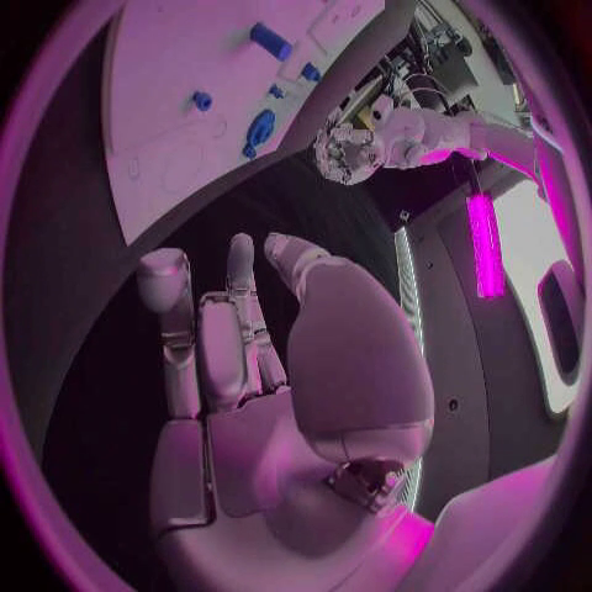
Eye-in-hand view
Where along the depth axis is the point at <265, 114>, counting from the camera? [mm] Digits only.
205

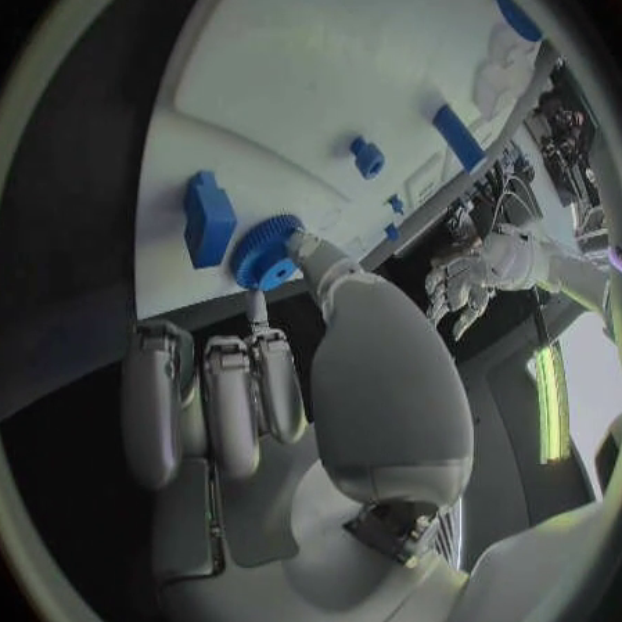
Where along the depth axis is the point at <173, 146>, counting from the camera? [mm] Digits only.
44

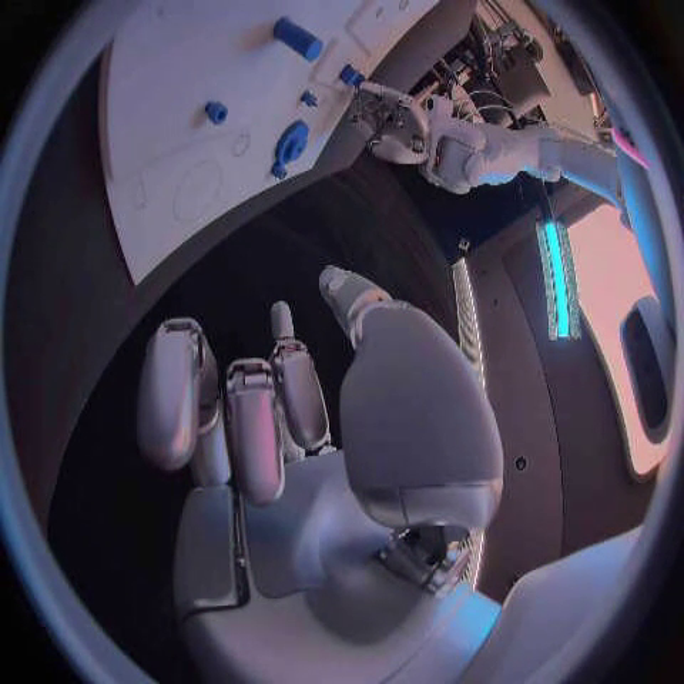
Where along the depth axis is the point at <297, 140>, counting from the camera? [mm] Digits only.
209

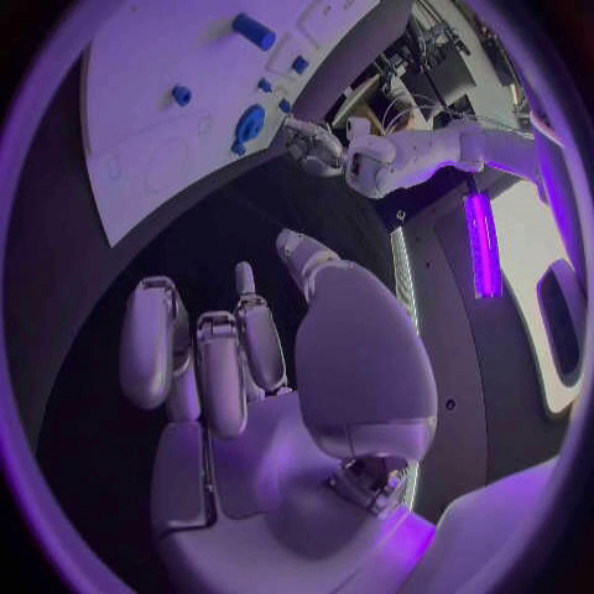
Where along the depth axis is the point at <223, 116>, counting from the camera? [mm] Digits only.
163

